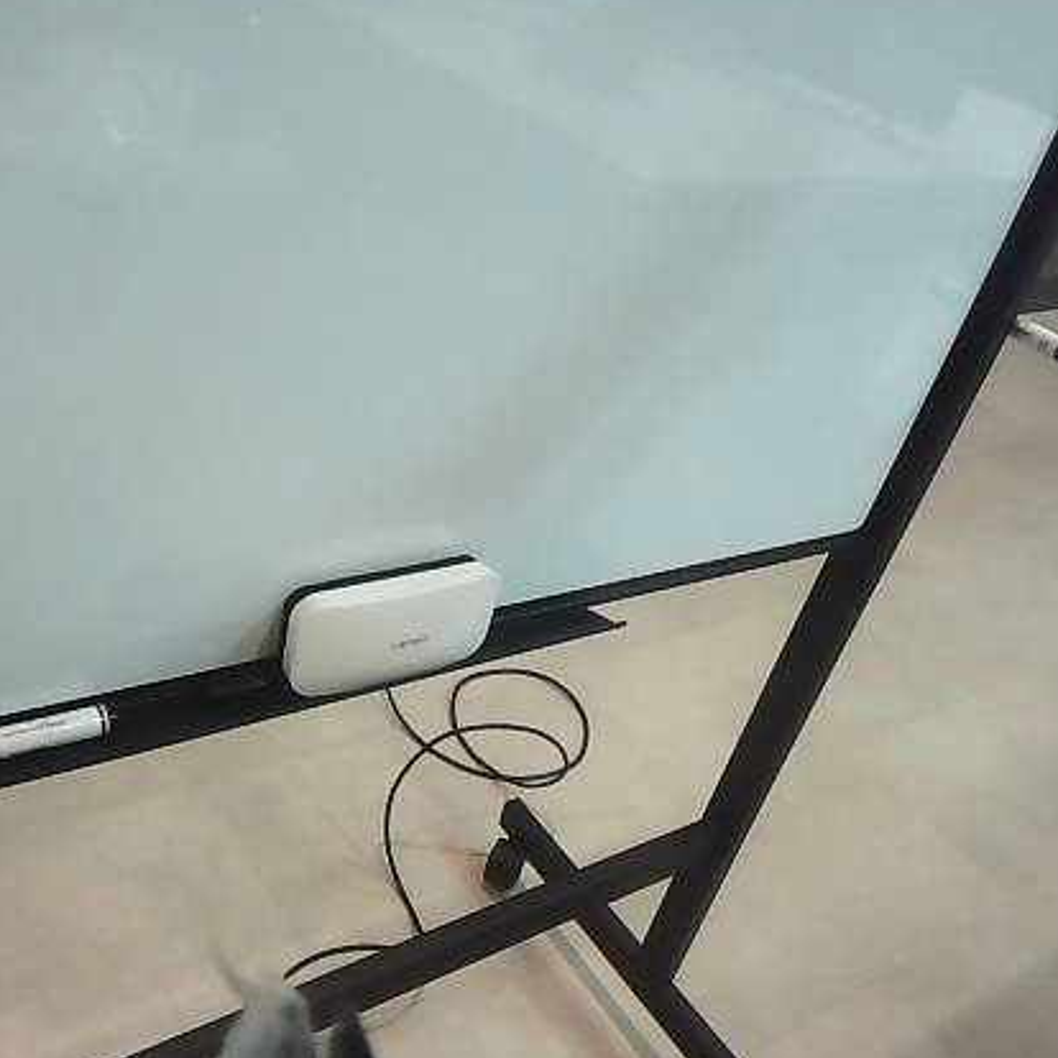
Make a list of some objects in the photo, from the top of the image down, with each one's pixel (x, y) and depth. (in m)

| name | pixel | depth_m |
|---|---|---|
| white whiteboard eraser | [353, 635] | 0.616 |
| black cable | [451, 747] | 1.640 |

